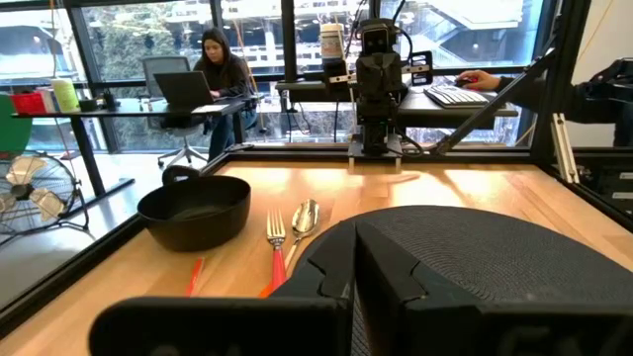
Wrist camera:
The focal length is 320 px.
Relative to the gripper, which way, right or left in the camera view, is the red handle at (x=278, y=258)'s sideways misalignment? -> left
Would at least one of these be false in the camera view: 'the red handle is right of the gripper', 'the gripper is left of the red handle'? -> yes
